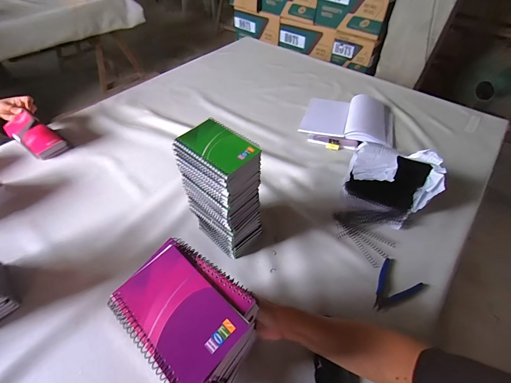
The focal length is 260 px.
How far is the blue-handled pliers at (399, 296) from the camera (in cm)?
56.0
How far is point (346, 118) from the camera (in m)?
0.893
